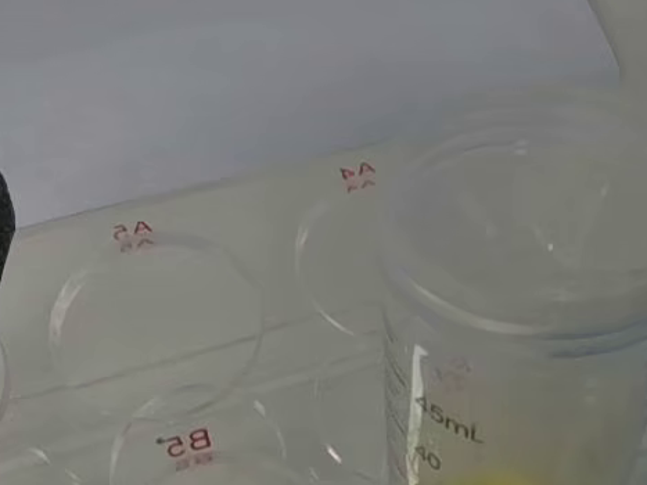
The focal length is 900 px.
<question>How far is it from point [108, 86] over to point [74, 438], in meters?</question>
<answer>~0.105 meters</answer>
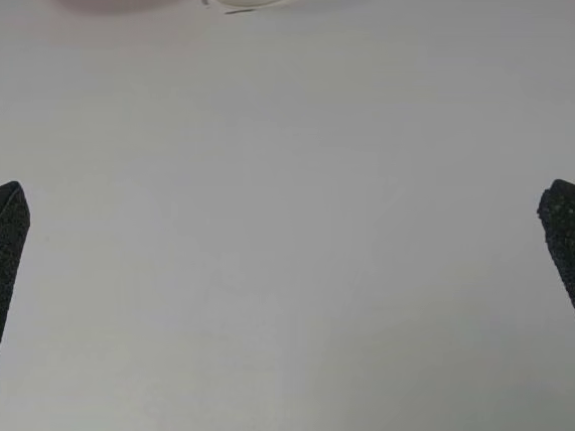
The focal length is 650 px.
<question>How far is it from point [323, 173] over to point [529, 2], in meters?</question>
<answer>~0.196 meters</answer>
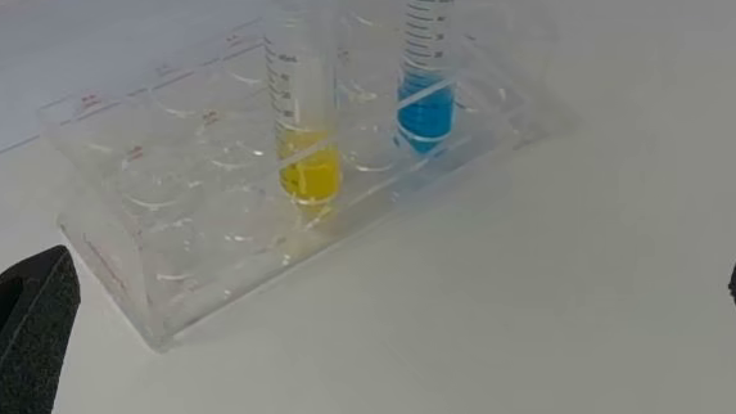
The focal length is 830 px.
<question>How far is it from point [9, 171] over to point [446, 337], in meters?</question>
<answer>~0.233 meters</answer>
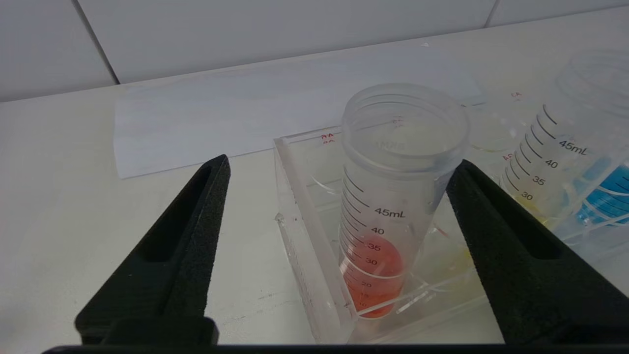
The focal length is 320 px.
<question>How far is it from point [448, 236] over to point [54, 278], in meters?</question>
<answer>~0.229 meters</answer>
